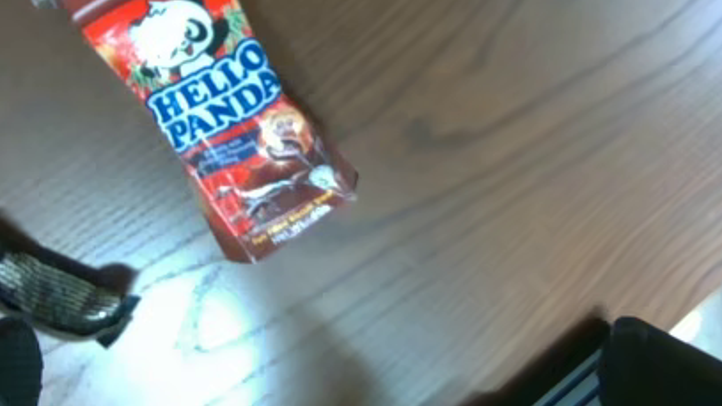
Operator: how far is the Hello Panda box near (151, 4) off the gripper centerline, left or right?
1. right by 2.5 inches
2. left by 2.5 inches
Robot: 2. left by 2.5 inches
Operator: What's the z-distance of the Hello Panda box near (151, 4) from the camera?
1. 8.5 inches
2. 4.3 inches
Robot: 1. 8.5 inches
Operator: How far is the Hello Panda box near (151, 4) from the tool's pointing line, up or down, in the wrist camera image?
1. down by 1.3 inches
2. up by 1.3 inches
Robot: 2. up by 1.3 inches
